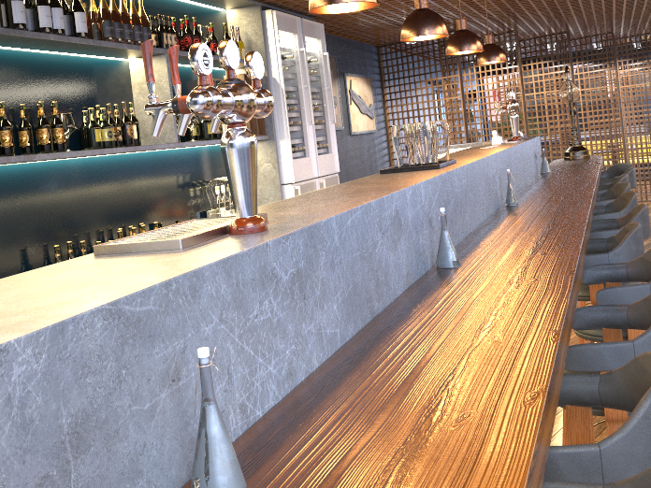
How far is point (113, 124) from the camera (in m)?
4.64
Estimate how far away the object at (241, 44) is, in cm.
641.0
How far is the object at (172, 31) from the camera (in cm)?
527.5
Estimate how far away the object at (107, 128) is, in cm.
455.2
